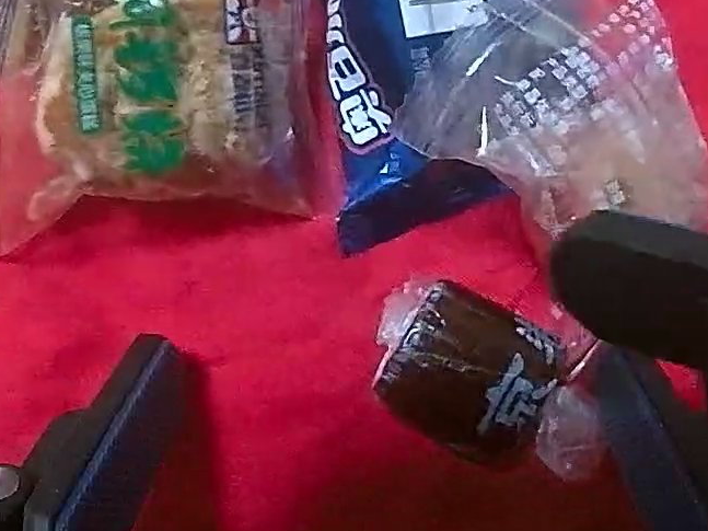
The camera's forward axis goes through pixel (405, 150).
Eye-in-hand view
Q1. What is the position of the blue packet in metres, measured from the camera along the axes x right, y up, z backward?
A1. [0.003, 0.022, -0.127]

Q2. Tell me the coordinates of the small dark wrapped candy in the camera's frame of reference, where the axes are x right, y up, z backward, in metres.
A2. [0.012, -0.038, -0.116]

